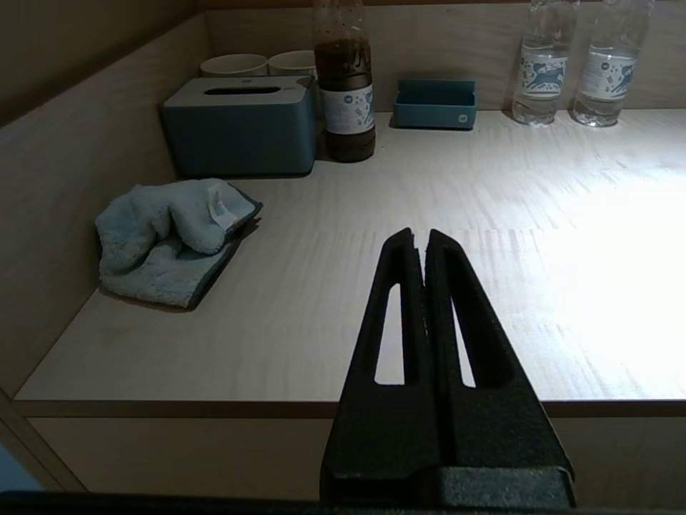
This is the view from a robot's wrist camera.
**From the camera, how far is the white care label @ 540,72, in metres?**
~0.617 metres

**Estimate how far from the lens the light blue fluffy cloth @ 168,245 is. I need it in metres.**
~0.415 metres

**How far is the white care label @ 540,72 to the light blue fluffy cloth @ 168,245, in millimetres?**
~511 millimetres

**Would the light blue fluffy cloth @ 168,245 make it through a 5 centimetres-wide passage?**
no

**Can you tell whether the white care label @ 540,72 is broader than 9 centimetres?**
no

